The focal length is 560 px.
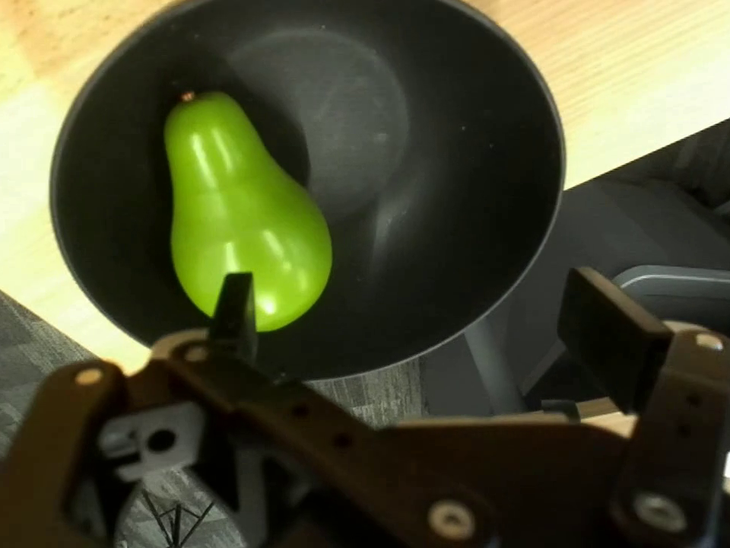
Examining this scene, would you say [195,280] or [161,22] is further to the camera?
[195,280]

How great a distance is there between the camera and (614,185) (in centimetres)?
132.8

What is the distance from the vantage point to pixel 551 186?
0.19 m

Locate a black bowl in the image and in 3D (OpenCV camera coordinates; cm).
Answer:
(461, 137), at (3.7, -5.3, 22.0)

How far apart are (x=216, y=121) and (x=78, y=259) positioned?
68 mm

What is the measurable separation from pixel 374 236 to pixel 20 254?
169 millimetres

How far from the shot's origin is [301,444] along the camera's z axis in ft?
0.27

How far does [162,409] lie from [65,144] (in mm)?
93

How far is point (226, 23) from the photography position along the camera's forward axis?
194 millimetres

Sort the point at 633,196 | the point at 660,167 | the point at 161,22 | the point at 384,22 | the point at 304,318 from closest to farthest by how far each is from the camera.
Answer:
the point at 161,22, the point at 384,22, the point at 304,318, the point at 633,196, the point at 660,167

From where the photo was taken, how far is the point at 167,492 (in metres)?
2.21

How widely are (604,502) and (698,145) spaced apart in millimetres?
1661

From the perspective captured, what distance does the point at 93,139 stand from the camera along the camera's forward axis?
17.1 cm

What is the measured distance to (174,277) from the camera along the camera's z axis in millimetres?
235

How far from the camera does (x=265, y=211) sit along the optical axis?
8.14 inches

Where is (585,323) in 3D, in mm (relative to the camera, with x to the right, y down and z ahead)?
(58, 13, 152)

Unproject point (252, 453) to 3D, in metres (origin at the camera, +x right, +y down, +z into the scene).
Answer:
(-0.019, 0.031, 0.094)

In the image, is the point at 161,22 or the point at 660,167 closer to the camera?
the point at 161,22
